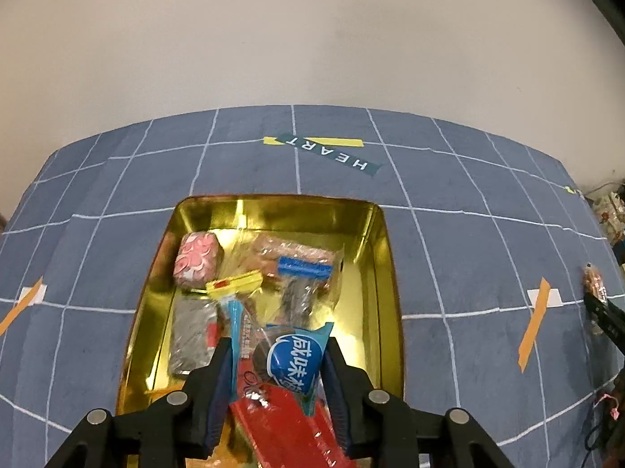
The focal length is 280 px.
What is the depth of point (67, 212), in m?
0.305
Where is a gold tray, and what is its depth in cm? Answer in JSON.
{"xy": [365, 315], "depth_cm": 21.6}
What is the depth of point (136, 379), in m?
0.165
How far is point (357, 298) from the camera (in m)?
0.223
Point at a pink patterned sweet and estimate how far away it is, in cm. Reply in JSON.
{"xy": [198, 258], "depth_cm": 21.9}
